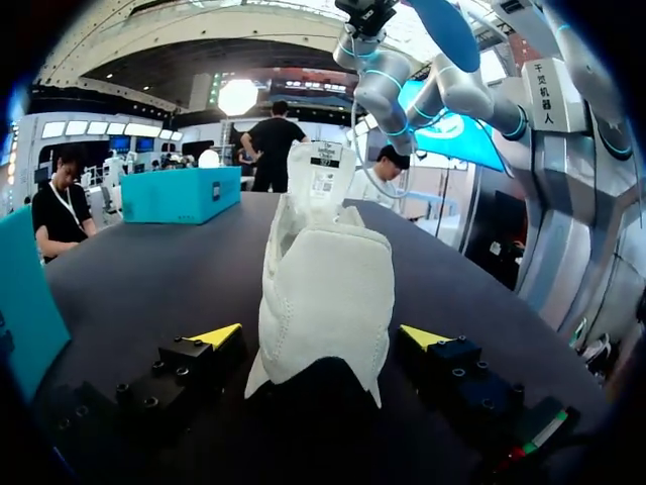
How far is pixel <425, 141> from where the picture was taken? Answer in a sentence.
In this image, the depth of pixel <425, 141> is roughly 139.9 centimeters.

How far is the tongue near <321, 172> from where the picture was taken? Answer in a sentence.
In this image, the depth of the tongue near <321, 172> is roughly 22.2 centimeters.

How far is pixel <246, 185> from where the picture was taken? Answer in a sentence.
In this image, the depth of pixel <246, 185> is roughly 222.4 centimeters.

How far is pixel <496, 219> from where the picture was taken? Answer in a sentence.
In this image, the depth of pixel <496, 219> is roughly 148.8 centimeters.

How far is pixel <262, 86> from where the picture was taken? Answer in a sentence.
In this image, the depth of pixel <262, 86> is roughly 440.9 centimeters.

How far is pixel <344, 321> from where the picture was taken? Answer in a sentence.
In this image, the depth of pixel <344, 321> is roughly 7.6 centimeters.

